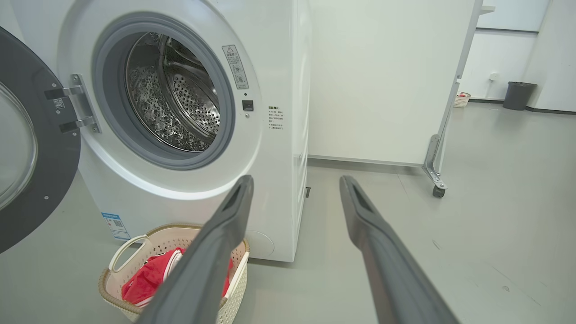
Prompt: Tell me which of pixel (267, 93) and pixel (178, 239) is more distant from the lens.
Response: Between pixel (267, 93) and pixel (178, 239), the greater distance from the camera belongs to pixel (178, 239).

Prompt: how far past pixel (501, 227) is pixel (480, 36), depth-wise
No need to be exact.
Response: Pixel (480, 36) is more remote from the camera than pixel (501, 227) by 177 cm.

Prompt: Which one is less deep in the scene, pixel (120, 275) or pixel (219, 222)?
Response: For pixel (120, 275) versus pixel (219, 222), closer to the camera is pixel (219, 222).

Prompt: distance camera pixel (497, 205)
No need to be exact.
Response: Pixel (497, 205) appears at a camera distance of 89 cm.

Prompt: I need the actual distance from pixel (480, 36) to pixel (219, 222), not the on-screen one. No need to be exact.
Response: distance from pixel (480, 36) to pixel (219, 222) is roughly 386 cm

